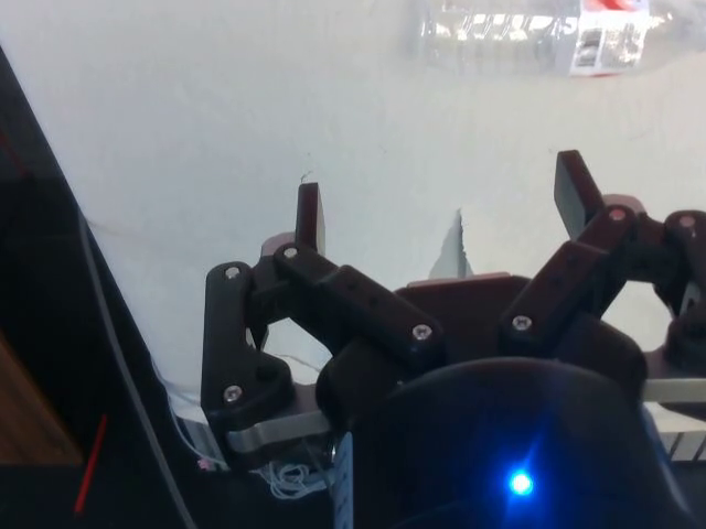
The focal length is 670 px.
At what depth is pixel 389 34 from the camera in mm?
533

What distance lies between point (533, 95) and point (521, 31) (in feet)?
0.195

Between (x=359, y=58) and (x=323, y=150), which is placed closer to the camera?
(x=359, y=58)

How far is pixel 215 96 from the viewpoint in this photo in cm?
57.5

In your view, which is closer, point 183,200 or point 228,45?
point 228,45

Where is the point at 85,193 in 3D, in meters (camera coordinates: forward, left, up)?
(0.654, 0.261, 0.081)

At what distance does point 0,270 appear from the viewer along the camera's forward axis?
131.7 centimetres

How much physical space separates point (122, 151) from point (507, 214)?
0.369 meters

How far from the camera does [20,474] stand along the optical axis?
3.584 ft

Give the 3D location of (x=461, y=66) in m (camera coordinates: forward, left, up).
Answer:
(0.551, -0.087, 0.172)

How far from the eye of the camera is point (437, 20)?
52.4cm

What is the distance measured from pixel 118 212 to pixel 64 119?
0.108 m

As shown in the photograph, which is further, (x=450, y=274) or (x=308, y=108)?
(x=450, y=274)

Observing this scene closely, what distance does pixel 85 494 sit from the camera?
3.498 feet

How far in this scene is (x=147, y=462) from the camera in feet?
3.634

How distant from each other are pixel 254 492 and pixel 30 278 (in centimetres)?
62.1

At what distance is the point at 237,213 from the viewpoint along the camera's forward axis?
66.8 centimetres
